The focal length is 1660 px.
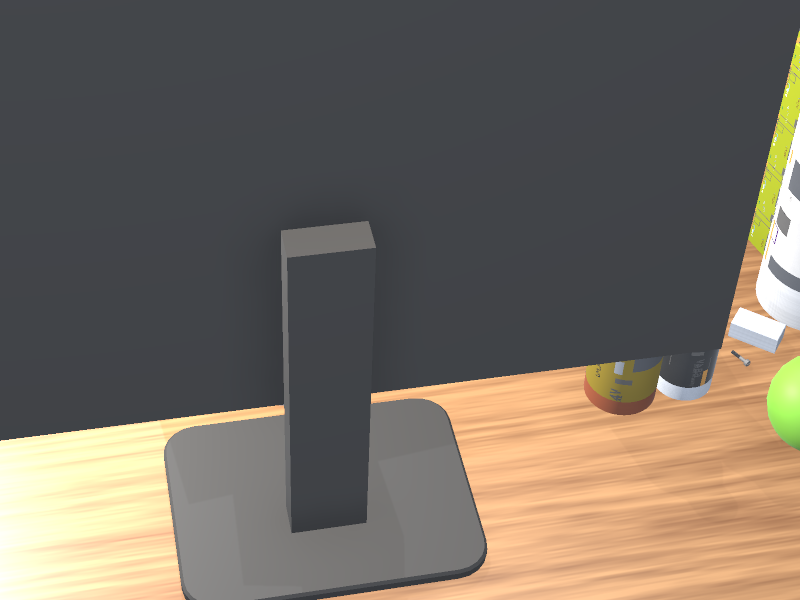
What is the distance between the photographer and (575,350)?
1159mm

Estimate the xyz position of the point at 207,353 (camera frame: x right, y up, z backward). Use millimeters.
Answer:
(-126, -35, -1087)

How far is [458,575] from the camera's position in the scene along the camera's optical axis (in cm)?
117.8

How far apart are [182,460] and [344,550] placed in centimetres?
14.7

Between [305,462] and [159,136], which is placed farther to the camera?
[305,462]

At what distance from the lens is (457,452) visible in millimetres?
1254

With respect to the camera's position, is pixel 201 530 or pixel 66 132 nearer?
pixel 66 132

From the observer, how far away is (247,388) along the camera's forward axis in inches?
44.02

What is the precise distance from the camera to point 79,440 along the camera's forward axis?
1263 millimetres

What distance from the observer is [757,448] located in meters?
1.281

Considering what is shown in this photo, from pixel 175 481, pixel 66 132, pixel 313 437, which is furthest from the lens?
pixel 175 481

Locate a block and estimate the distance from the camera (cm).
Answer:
(757, 330), 135.1 cm

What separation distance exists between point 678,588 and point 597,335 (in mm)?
194

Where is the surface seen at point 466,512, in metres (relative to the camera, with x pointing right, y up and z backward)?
(0.049, -0.155, -1.214)

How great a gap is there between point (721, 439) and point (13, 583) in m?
0.542

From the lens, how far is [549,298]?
111.7 centimetres

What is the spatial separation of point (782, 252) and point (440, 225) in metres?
0.408

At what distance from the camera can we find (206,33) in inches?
35.96
